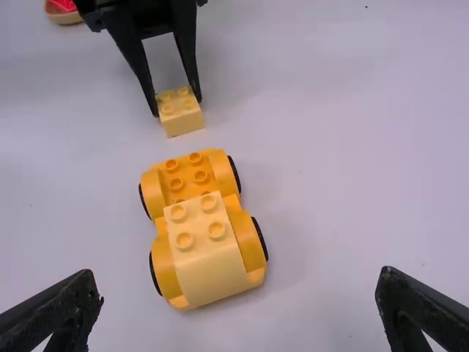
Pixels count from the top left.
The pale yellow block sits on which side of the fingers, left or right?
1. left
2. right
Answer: 1. left
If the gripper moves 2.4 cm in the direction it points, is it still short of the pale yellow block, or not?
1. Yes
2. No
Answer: 1. Yes
